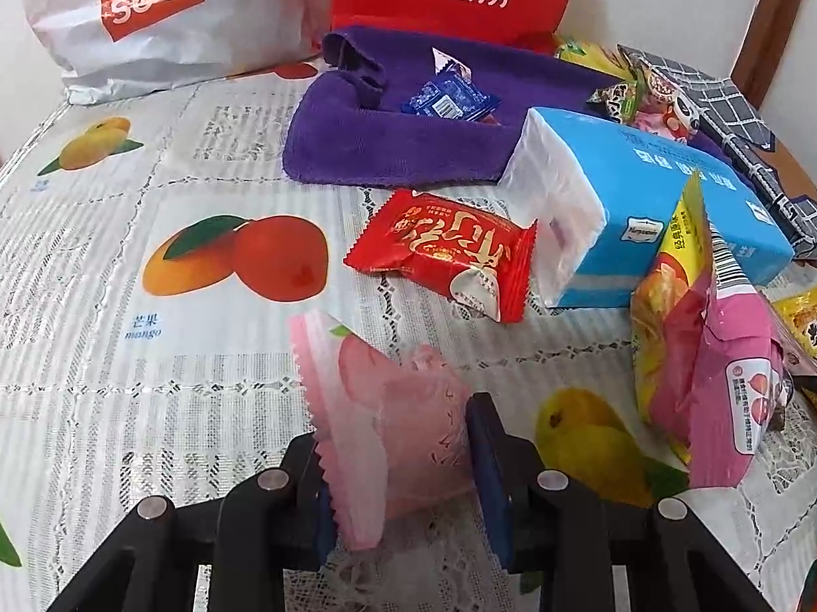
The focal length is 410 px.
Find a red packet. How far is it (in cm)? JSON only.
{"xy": [444, 252], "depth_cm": 15.2}
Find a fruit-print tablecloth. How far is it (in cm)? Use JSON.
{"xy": [87, 305], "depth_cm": 13.4}
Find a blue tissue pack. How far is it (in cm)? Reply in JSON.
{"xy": [650, 212], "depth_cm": 13.2}
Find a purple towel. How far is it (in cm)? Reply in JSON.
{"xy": [391, 132], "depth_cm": 18.7}
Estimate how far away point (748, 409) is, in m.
0.080
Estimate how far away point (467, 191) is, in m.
0.213
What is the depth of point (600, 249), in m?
0.138
